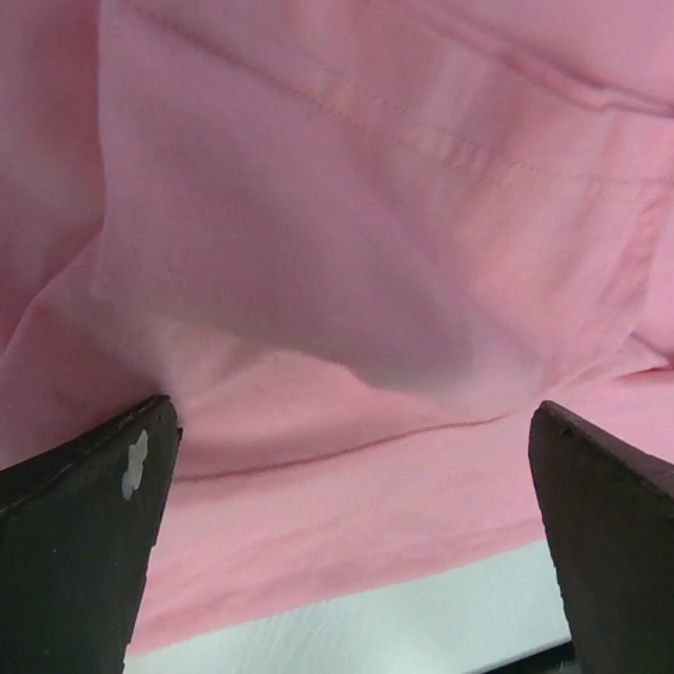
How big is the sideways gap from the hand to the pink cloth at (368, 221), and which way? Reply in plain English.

Measured sideways from the fingers, the position of the pink cloth at (368, 221) is 0.005 meters to the right.

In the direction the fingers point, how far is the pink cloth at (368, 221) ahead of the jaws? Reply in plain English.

The pink cloth at (368, 221) lies ahead of the gripper tips, along the gripper axis, by 0.031 meters.

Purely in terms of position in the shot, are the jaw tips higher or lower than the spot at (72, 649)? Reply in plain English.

The jaw tips are higher in the shot.

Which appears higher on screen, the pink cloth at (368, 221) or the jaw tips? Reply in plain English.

The pink cloth at (368, 221) is higher in the shot.

